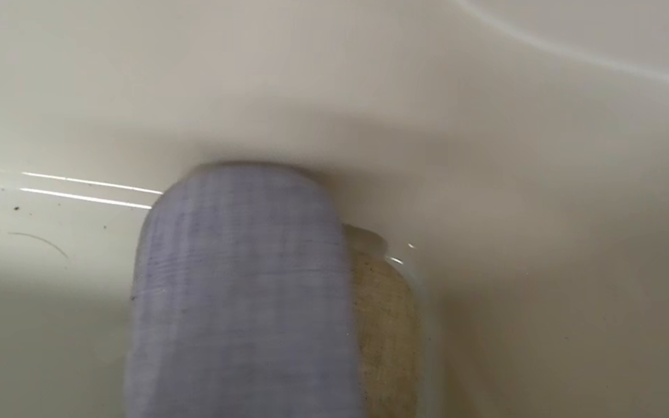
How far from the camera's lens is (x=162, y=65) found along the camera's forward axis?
3.07 inches

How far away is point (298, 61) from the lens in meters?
0.08

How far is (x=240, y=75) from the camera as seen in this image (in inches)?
3.13

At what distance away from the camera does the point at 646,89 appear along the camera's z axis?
0.241 ft

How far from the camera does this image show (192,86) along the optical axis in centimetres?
8.3

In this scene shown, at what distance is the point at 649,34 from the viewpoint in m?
0.07

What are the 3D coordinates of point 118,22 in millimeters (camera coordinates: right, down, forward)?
(-33, -27, 70)

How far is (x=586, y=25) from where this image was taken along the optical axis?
0.07 meters

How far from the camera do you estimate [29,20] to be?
7.0cm

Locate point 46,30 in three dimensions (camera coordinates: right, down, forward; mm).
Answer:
(-46, -26, 72)

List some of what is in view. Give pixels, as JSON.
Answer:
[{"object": "lilac case", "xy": [245, 404]}, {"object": "tan case", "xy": [386, 352]}]
